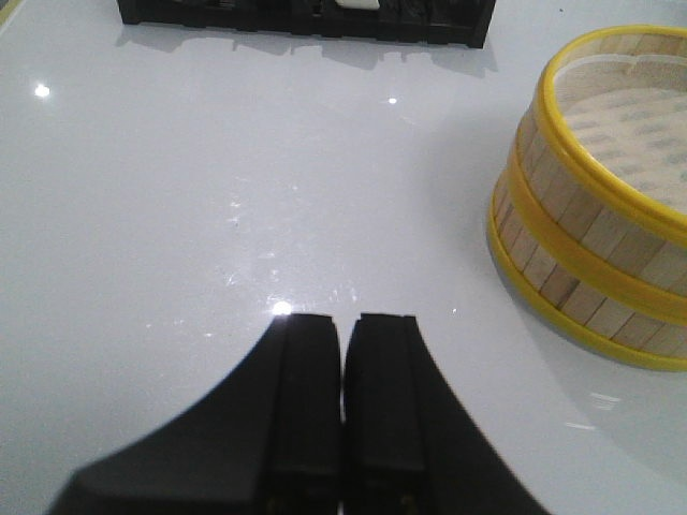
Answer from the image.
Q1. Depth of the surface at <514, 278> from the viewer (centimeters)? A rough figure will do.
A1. 39 cm

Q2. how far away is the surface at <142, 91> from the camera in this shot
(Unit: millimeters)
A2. 515 mm

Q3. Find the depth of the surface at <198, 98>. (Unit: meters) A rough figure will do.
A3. 0.51 m

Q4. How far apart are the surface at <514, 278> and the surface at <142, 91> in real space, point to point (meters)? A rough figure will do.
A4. 0.39 m

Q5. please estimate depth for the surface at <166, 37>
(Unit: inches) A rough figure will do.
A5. 23 in

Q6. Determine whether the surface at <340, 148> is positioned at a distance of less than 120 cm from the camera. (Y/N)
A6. Y

